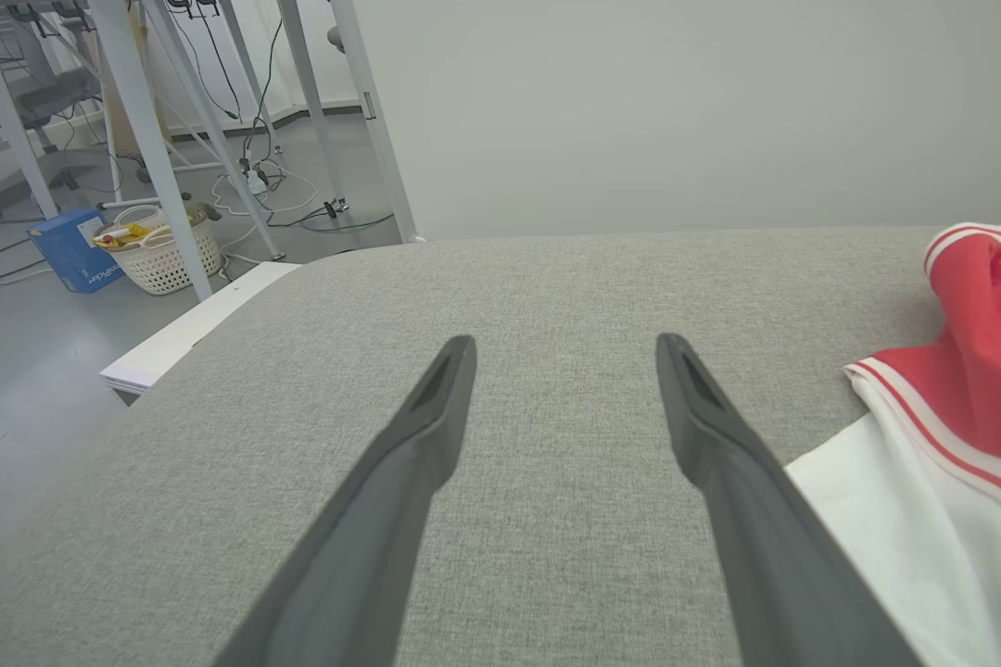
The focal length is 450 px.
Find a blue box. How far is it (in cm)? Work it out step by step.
Position in the image: (71, 255)
Opposite edges: (61, 214), (98, 289)
Span in the image = √((98 − 61)² + (289 − 214)²) = 84 px
Actual span ≈ 20.9 cm
Distance = focal length × actual span / span in the image = 450 × 20.9 / 84 = 112.0 cm
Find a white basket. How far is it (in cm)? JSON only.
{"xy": [155, 255], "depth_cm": 107.6}
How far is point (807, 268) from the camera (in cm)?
32.0
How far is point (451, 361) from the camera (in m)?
0.094
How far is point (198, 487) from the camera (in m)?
0.221
